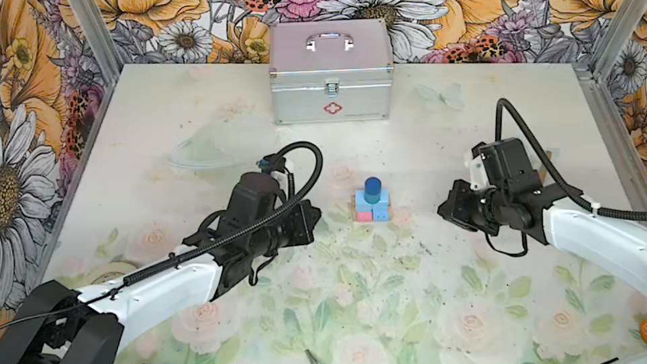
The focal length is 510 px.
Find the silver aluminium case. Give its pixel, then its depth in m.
(319, 74), 1.032 m
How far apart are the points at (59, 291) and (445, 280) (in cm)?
64.2
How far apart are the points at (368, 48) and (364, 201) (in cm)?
32.7
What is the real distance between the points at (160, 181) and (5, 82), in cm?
32.5
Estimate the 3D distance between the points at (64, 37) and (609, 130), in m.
1.194
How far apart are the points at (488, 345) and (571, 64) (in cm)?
73.9
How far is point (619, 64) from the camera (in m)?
1.216
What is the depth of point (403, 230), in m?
0.961
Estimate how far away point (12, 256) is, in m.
0.875
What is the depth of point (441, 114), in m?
1.143
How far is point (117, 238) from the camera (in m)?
0.945
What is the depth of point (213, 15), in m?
1.149
